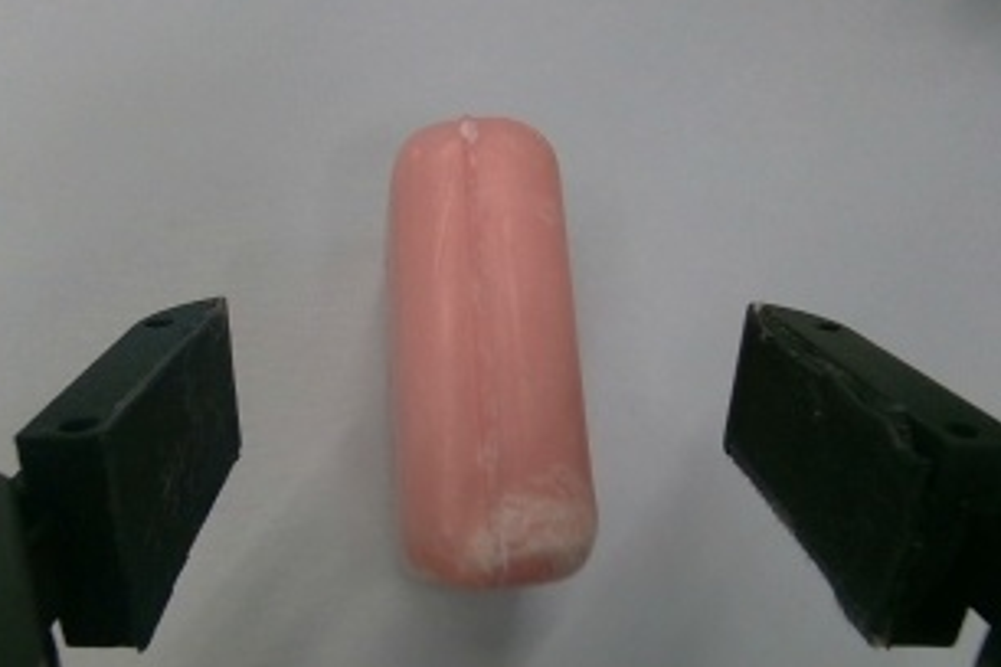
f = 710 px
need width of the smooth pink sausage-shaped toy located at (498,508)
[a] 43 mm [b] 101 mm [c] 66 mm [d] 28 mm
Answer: d
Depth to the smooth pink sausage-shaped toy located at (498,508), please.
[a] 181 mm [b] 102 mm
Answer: b
